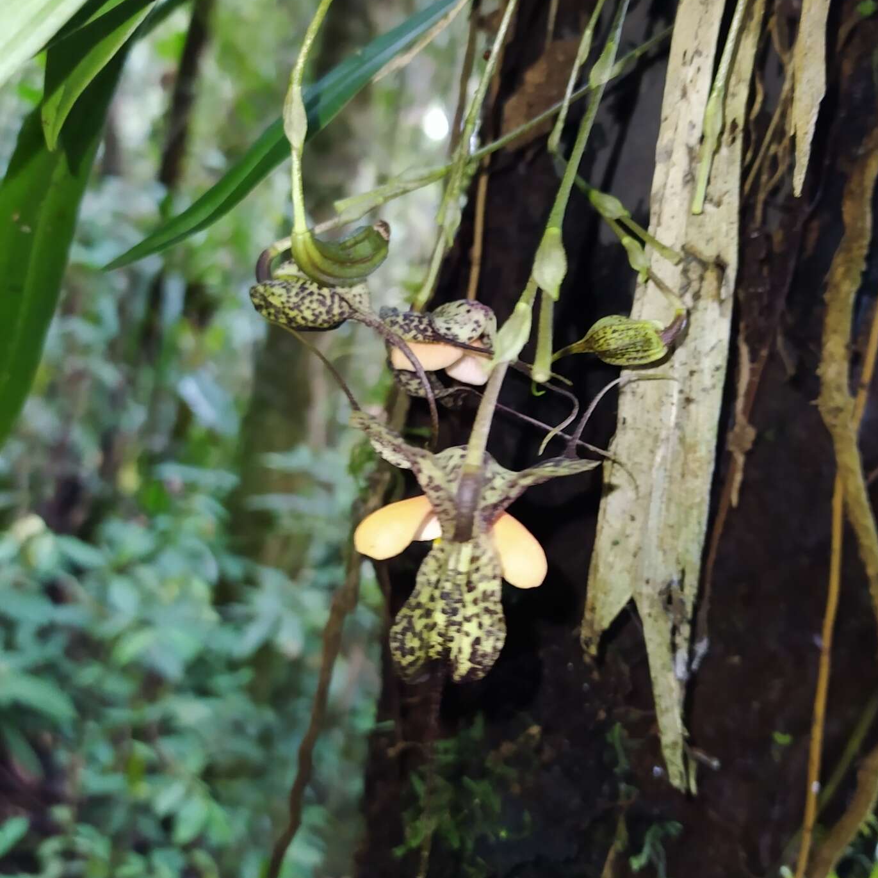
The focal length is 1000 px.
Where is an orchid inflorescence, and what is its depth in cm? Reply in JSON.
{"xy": [447, 474], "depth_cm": 13.3}
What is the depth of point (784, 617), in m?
0.221
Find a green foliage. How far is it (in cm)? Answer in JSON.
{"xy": [364, 72], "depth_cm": 20.1}
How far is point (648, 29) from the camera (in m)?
0.212
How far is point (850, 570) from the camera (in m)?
0.223
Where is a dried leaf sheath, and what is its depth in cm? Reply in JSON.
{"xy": [700, 366], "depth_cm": 18.4}
